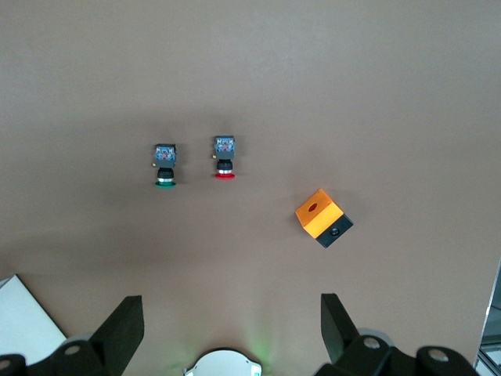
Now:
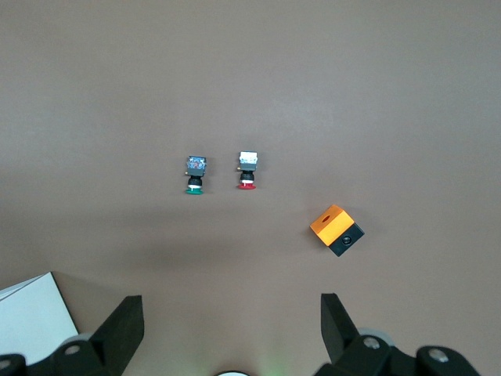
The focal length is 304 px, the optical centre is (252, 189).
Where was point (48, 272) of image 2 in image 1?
[14, 275]
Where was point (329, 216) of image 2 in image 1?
[316, 204]
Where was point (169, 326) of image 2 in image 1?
[153, 314]
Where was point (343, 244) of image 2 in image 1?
[331, 236]
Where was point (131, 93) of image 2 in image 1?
[73, 69]
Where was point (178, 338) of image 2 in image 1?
[164, 324]
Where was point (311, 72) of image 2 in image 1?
[297, 35]
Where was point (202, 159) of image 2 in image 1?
[171, 148]
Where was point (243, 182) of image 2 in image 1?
[221, 173]
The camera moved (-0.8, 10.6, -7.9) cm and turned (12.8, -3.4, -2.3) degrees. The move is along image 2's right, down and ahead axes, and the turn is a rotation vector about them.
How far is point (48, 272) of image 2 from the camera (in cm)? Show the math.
In image 1: (14, 275)
Lens distortion: small
Without the rotation = (14, 275) rotated by (-12.8, 3.4, 2.3) degrees = (18, 338)
Disparity in y = 338 - 272 = 66 px
Pixels from centre = 338 - 189 = 149 px
Depth = (focal length · move down - pixels from centre · move ahead) / disparity = (304 · 10.6 - 149 · (-7.9)) / 66 = (3222.4 - (-1177.1)) / 66 = 4399.5 / 66 = 66.7 cm
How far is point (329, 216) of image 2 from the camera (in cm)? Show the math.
In image 1: (316, 204)
Lens distortion: small
Without the rotation = (316, 204) rotated by (-12.8, 3.4, 2.3) degrees = (336, 278)
Disparity in y = 278 - 216 = 62 px
Pixels from centre = 278 - 189 = 89 px
Depth = (focal length · move down - pixels from centre · move ahead) / disparity = (304 · 10.6 - 89 · (-7.9)) / 62 = (3222.4 - (-703.1)) / 62 = 3925.5 / 62 = 63.3 cm
